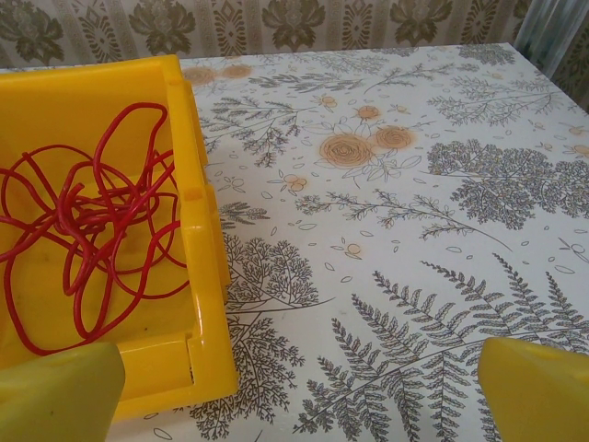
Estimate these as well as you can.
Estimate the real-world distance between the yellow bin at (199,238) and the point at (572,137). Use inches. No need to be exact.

~12 inches

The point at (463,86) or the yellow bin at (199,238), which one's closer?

the yellow bin at (199,238)

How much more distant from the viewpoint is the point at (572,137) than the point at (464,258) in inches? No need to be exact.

~3 inches

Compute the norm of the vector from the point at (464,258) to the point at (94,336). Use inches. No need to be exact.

~8 inches

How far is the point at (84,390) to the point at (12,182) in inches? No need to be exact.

~7 inches

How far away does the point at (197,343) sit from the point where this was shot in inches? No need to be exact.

~5 inches

